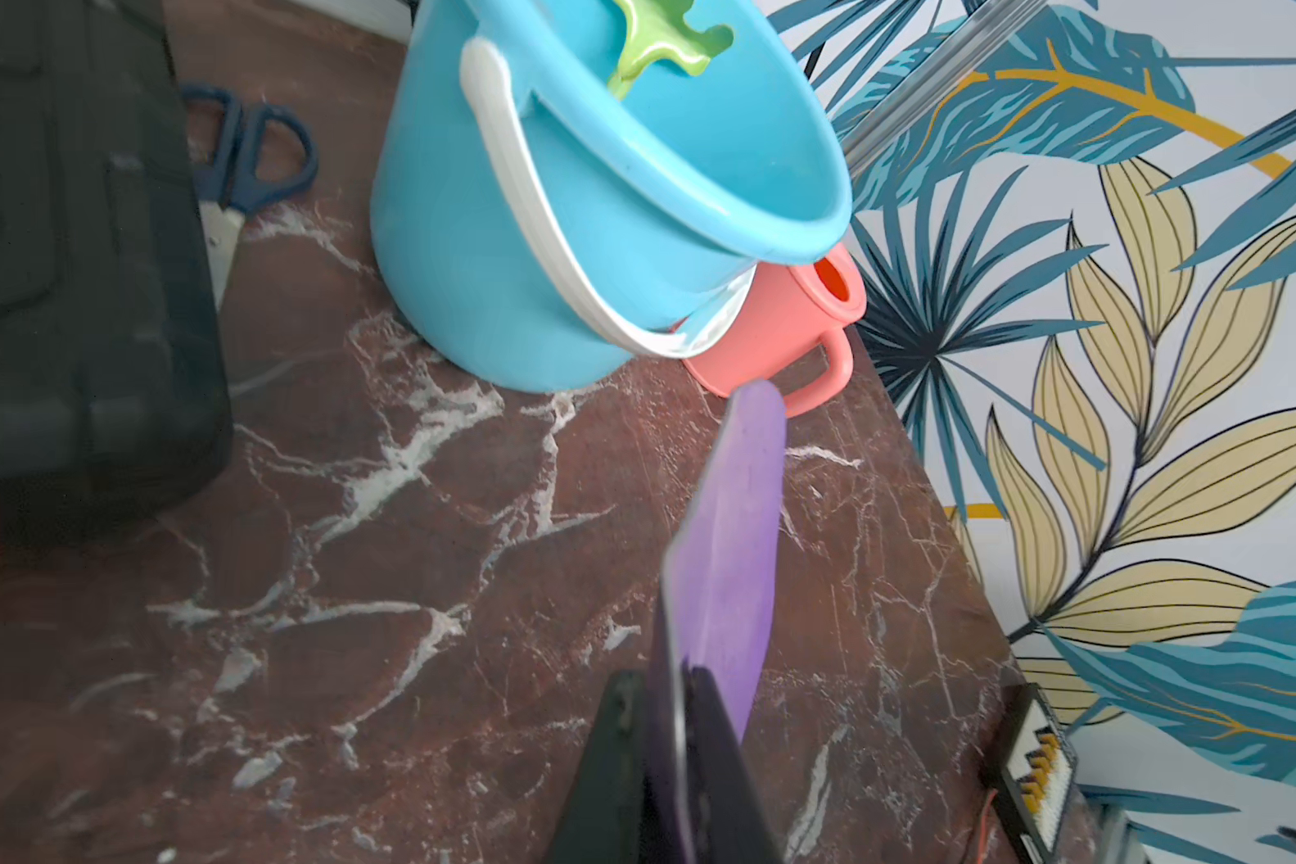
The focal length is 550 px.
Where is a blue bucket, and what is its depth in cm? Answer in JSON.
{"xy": [580, 218], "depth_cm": 19.6}
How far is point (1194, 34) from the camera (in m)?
0.51
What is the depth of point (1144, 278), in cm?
53.2
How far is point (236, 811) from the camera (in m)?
0.18
